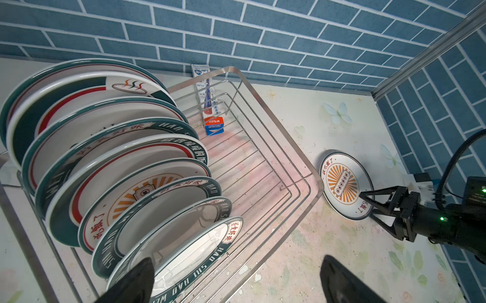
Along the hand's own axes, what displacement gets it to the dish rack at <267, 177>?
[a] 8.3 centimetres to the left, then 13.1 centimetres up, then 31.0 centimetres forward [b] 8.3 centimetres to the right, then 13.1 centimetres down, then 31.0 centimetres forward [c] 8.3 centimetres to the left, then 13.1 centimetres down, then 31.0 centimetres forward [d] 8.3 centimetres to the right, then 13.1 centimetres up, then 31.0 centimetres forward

b

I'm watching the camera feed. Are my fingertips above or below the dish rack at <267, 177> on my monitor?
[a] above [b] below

b

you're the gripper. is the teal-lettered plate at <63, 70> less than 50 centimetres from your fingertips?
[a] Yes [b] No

a

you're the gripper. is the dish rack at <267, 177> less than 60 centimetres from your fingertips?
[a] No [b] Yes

b

